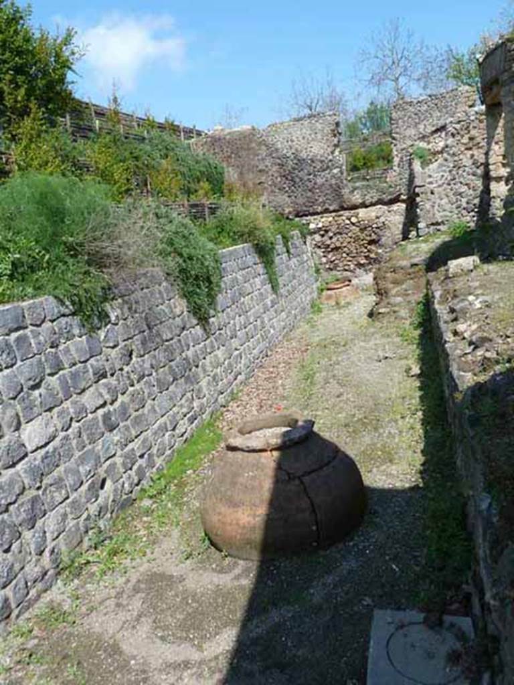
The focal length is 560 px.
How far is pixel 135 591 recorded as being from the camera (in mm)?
4004

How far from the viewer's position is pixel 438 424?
5746 millimetres

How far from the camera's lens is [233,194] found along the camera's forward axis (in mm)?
16484

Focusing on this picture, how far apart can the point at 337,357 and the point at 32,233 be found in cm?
557

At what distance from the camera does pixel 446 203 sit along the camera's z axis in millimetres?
13938

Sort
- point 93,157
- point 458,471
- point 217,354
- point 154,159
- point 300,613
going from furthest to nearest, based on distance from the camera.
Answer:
point 154,159
point 93,157
point 217,354
point 458,471
point 300,613

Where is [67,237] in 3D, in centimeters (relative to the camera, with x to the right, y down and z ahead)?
(-169, -93, 496)

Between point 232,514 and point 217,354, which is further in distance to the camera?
point 217,354

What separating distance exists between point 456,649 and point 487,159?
10495 millimetres

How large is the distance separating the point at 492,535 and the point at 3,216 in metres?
4.53

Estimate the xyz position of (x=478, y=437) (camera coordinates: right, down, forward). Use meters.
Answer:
(1.28, 0.55, 3.21)

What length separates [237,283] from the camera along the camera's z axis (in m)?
9.09

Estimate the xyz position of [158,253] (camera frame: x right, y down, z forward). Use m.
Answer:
(-1.18, -1.07, 6.68)

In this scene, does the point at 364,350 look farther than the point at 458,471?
Yes

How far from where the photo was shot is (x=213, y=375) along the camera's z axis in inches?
297

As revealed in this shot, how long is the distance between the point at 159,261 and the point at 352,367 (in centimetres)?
346

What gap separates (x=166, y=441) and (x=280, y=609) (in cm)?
275

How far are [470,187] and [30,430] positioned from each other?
12.5 metres

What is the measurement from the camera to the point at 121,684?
318cm

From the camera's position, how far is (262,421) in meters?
4.69

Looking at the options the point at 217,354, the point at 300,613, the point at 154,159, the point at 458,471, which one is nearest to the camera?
the point at 300,613

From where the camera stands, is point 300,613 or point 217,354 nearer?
point 300,613

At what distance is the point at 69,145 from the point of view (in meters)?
11.6
